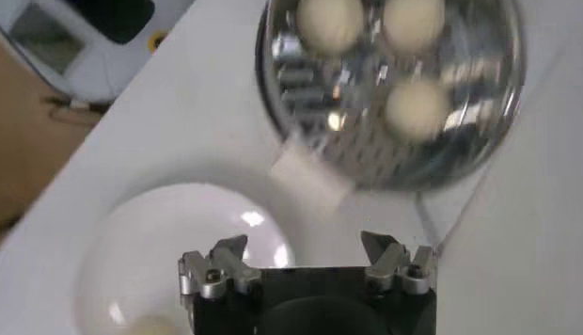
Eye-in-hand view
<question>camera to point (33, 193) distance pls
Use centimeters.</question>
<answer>107.8 centimeters, roughly.</answer>
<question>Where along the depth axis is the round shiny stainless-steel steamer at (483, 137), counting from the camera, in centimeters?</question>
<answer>It's about 33.8 centimeters away.</answer>
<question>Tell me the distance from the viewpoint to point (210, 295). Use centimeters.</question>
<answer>I'd say 14.2 centimeters.</answer>
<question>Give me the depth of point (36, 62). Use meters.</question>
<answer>The camera is 0.883 meters from point (36, 62).</answer>
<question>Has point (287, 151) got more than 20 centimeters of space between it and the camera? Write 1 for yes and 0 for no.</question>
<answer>1</answer>
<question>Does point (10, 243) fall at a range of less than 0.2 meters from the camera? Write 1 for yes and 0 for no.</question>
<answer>0</answer>
